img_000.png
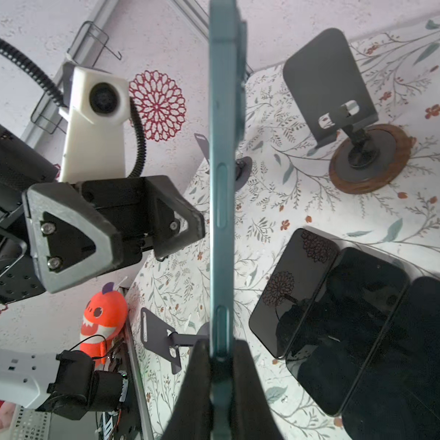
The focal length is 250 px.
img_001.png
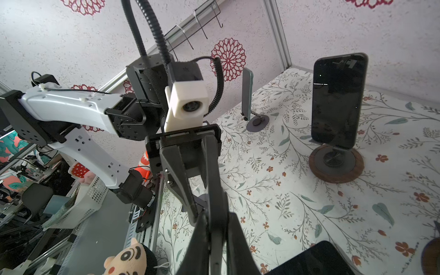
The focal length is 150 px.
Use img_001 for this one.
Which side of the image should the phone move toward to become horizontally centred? left
